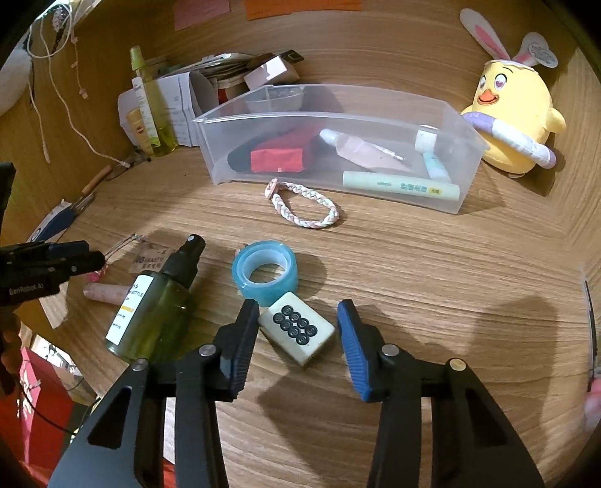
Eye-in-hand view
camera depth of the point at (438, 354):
0.103 m
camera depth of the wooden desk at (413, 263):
0.147 m
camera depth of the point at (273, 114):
0.162 m
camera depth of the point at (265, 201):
0.208 m
